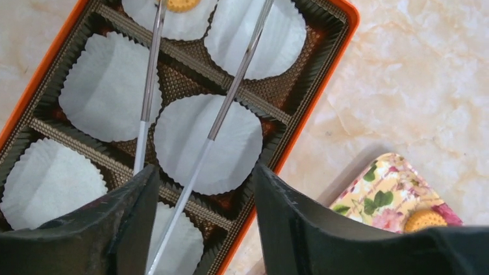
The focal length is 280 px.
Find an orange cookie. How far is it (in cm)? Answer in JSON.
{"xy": [425, 218], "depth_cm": 29.4}
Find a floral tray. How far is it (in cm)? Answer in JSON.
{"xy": [390, 191], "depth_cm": 30.1}
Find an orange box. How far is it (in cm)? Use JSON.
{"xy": [289, 93], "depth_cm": 27.7}
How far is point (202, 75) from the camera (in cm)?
23.9
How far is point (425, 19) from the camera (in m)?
0.303
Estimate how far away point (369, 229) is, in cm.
7.0
